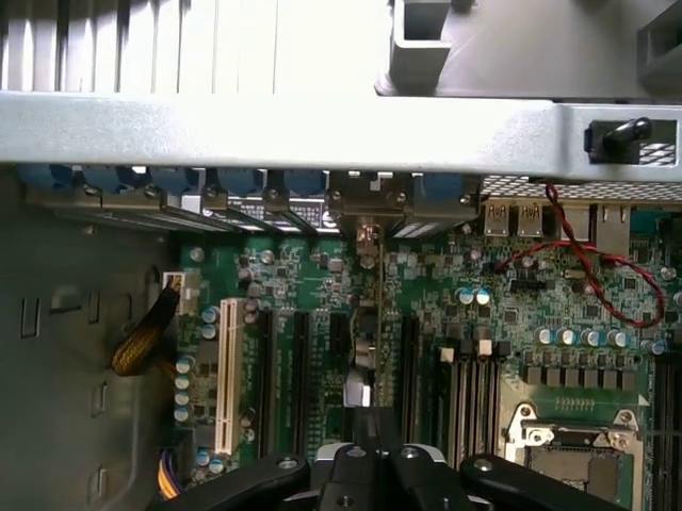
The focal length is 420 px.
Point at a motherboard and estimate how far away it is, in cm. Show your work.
Pixel: (507, 362)
Edges: (177, 347), (666, 362)
Size in the image = sqrt((666 - 177)^2 + (362 - 347)^2) = 489 px
Physical size ≈ 28.1 cm
Depth = focal length * physical size / size in the image = 420 * 28.1 / 489 = 24.1 cm
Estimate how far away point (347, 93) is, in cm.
26.4
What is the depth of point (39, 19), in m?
0.276
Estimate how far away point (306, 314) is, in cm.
23.9
